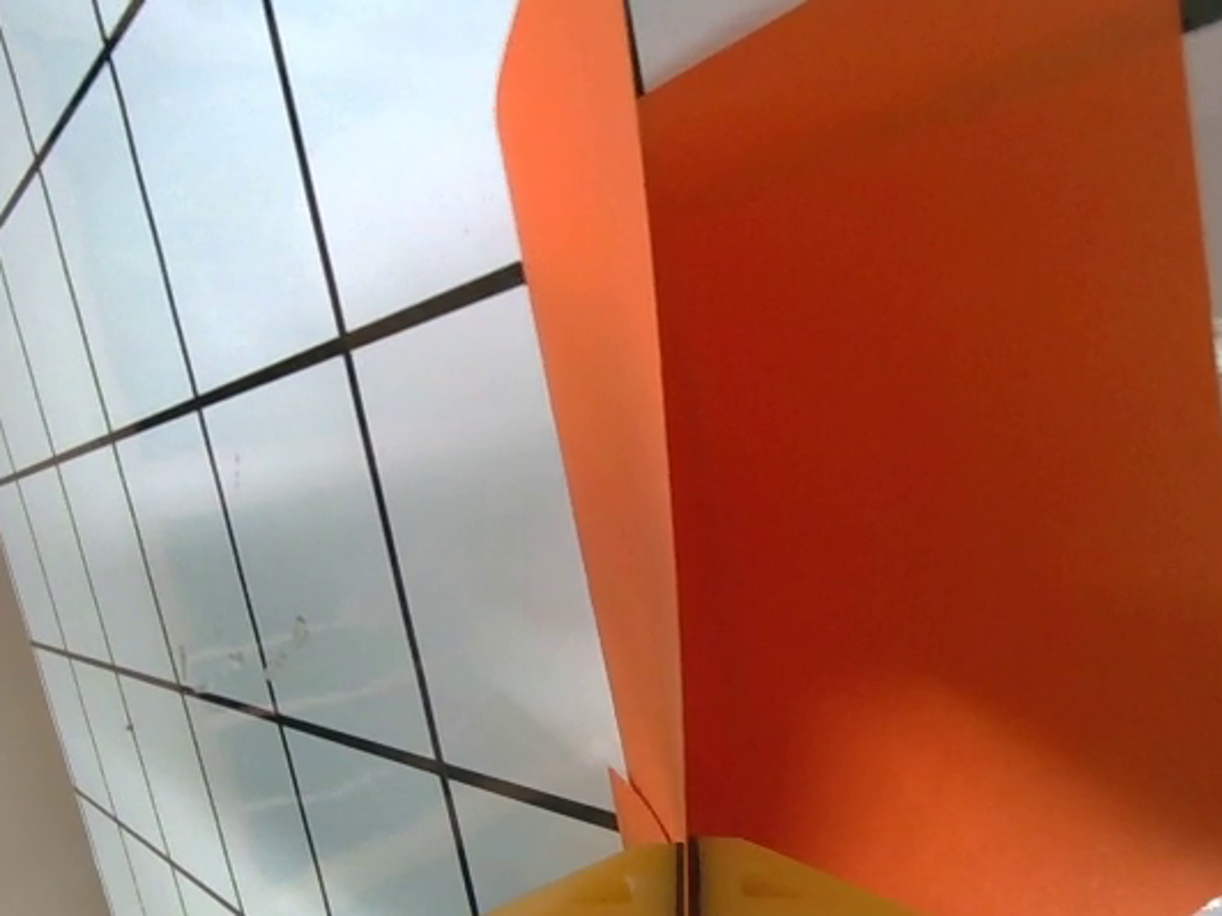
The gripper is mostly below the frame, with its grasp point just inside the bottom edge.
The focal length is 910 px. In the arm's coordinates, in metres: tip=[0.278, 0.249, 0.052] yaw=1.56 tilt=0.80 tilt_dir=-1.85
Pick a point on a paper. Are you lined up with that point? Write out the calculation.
Paper: pixel (923, 456)
Where the gripper would land if lowered vertically: (898, 758)
Error right in the picture ≈ 0.003 m
Error up in the picture ≈ 0.040 m
Picture right, in the arm's axes = (cos(yaw), sin(yaw)) = (cos(1.56), sin(1.56)) = (0.011, 1.000)
Picture up, in the arm's axes = (-sin(yaw), cos(yaw)) = (-1.000, 0.011)
Move = error right × picture right + error up × picture up = 0.003 × (0.011, 1.000) + 0.040 × (-1.000, 0.011) = (-0.040, 0.003) m
Target = tip + move = (0.278, 0.249) + (-0.040, 0.003) = (0.238, 0.252) m
Distance to move = √((-0.040)² + 0.003²) = 0.040 m
Lined up (within 0.02 m)? 0.040 ≥ 0.02, so no
